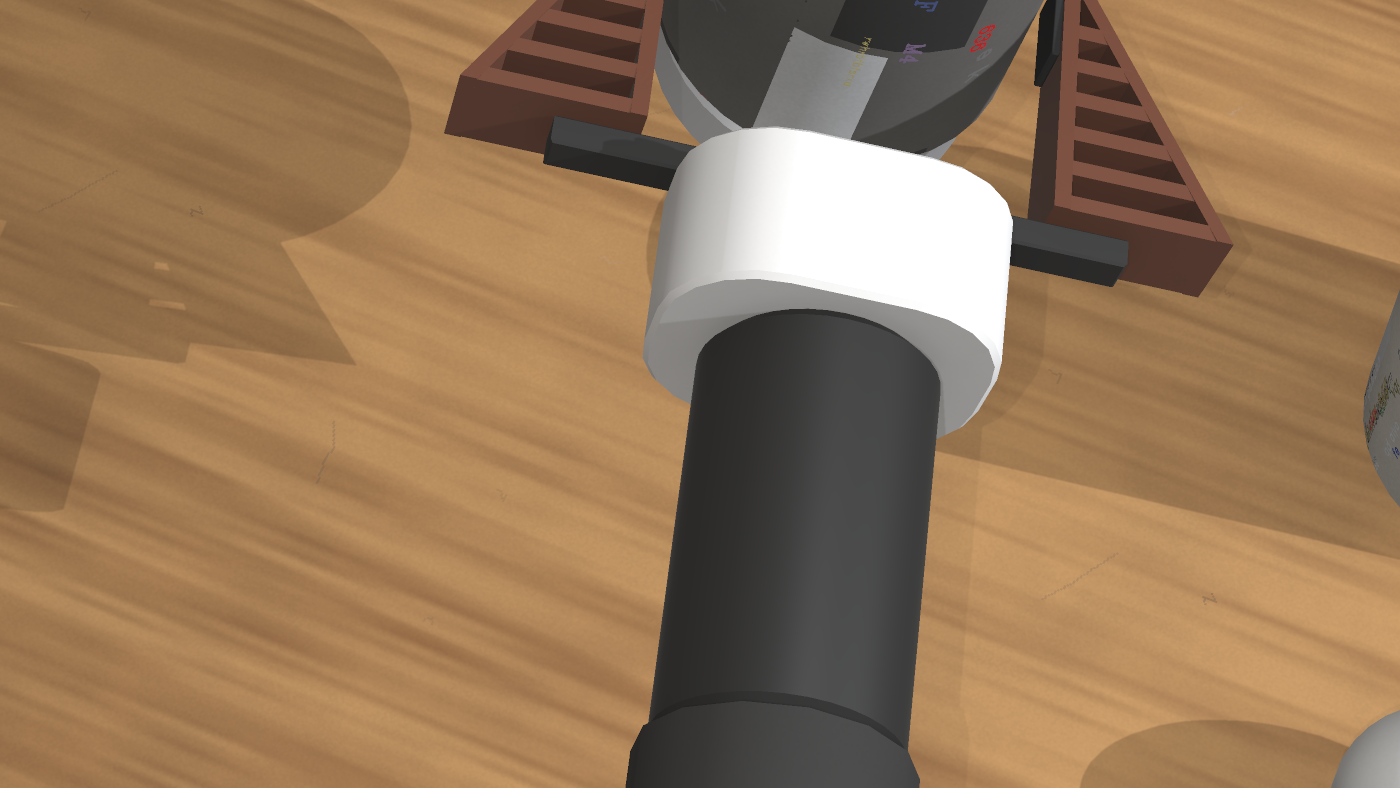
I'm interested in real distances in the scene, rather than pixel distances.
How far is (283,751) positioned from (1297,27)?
11.59 inches

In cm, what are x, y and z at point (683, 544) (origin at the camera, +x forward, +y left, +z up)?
(58.9, 0.3, -2.6)

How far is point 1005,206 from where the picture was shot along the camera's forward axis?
622 mm

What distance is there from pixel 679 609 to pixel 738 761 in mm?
37

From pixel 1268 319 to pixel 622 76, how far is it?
207 millimetres

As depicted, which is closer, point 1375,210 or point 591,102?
point 591,102

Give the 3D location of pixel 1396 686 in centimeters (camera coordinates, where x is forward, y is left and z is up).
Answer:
(73.1, -14.8, -6.2)

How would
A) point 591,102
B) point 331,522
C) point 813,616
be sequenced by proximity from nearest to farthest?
point 813,616, point 591,102, point 331,522

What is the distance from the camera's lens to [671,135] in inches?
31.41

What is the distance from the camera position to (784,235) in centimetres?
60.0

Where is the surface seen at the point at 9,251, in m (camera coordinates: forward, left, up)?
(0.782, 0.157, 0.032)

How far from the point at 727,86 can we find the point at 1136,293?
0.488 ft

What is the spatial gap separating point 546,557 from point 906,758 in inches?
7.52

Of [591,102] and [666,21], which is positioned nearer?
[591,102]

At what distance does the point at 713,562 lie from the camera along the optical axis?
579 millimetres

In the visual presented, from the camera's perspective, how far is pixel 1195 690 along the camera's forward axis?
730 mm

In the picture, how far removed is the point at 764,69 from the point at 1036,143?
0.178 ft

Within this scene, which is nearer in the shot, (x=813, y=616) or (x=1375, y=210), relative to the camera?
(x=813, y=616)

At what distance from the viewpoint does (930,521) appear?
75.0cm

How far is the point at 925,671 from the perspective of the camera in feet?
2.402

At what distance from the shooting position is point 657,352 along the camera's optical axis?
0.621m

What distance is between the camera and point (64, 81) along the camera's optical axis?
804 mm

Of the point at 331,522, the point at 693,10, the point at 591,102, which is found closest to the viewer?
the point at 591,102
